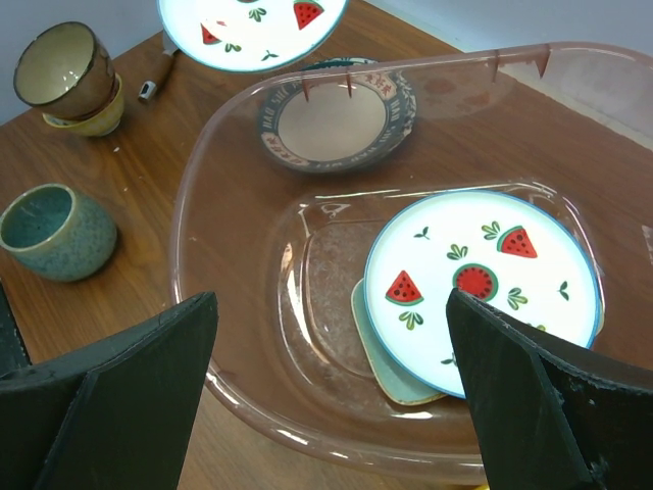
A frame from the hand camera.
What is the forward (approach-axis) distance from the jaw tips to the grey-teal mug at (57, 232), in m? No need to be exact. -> About 0.21 metres along the axis.
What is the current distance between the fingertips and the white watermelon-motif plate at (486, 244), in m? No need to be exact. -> 0.29 metres.
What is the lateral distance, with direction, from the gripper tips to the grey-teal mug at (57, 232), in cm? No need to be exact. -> About 30 centimetres to the left.
